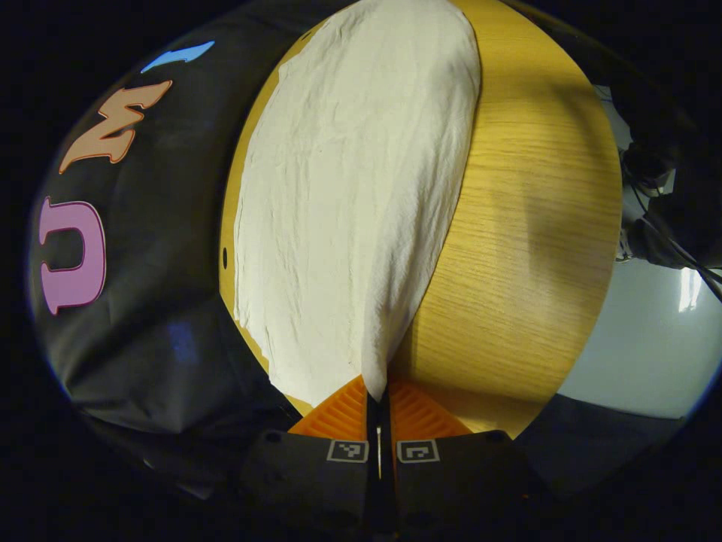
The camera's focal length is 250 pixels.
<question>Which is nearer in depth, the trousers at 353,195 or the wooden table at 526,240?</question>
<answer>wooden table</answer>
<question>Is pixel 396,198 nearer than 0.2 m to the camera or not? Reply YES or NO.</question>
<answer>YES.</answer>
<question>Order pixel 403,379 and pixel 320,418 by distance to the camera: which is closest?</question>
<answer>pixel 320,418</answer>
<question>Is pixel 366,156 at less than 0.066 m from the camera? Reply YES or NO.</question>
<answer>NO.</answer>
